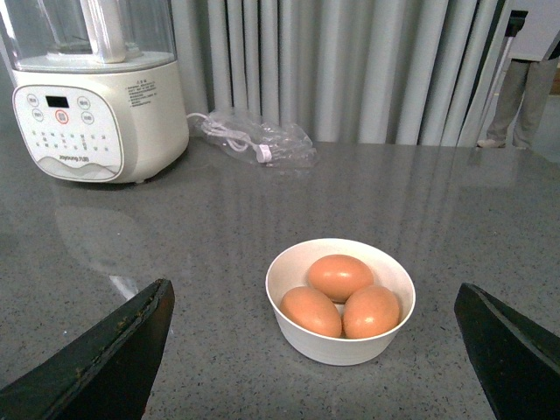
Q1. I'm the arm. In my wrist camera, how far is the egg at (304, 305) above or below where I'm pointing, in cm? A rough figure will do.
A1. 12 centimetres down

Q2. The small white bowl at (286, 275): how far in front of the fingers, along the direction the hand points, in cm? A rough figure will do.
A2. 16 centimetres

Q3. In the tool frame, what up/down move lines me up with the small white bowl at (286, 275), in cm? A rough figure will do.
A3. 13 centimetres down

